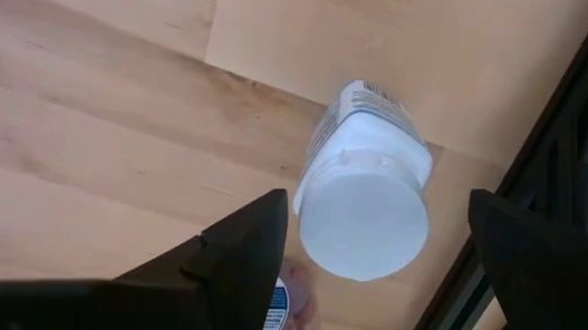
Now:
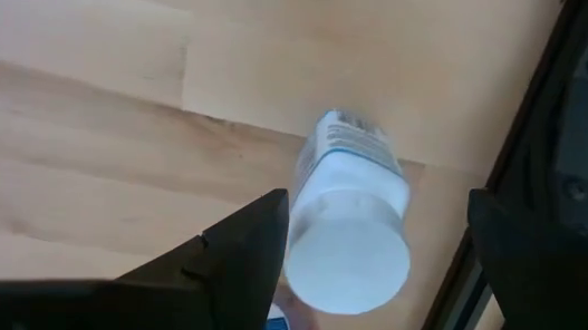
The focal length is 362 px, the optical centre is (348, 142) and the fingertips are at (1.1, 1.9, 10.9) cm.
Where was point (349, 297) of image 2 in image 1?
[362, 261]
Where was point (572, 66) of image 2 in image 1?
out of view
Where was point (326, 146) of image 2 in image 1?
[350, 108]
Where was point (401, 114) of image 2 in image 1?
[425, 93]
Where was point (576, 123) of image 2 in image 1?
out of view
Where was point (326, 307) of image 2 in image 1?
[334, 269]
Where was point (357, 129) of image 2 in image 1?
[382, 99]
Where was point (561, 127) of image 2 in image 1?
out of view
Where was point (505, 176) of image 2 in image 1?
[528, 167]
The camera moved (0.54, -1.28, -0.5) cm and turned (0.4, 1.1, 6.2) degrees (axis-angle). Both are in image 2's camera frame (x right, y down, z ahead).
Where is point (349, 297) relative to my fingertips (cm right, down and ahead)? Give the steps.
In image 1: (362, 261)
Lens distortion: small
Corrected for the turn = (362, 261) rotated by (-0.4, -1.1, -6.2) degrees = (368, 262)
Parallax in y = 262 - 297 = -35 px
Pixels from centre = 262 - 142 = 120 px
Depth = (focal length * move down - pixels from centre * move ahead) / parallax = (362 * (-1.28) - 120 * (-0.5)) / (-35) = (-463.36 - (-60)) / (-35) = -403.36 / (-35) = 11.5 cm
Right of the camera = (x - centre x) * depth / focal length = (349 - 348) * 11.5 / 362 = 0.0 cm
Down from the camera = (y - centre y) * depth / focal length = (297 - 142) * 11.5 / 362 = 4.9 cm
From the fingertips = (right, down, depth) - fingertips = (0.0, 4.9, 11.5) - (1.1, 1.9, 10.9) = (-1.1, 3.0, 0.6) cm
Between the fingers? no
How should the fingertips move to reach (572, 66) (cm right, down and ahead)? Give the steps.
In image 1: out of view, so can't triangulate
Depth ~ 15.5 cm
Right of the camera = (x - centre x) * depth / focal length = (572 - 348) * 15.5 / 362 = 9.6 cm
Down from the camera = (y - centre y) * depth / focal length = (66 - 142) * 15.5 / 362 = -3.3 cm
From the fingertips = (right, down, depth) - fingertips = (9.6, -3.3, 15.5) - (1.1, 1.9, 10.9) = (8.5, -5.2, 4.6) cm
Between the fingers? no
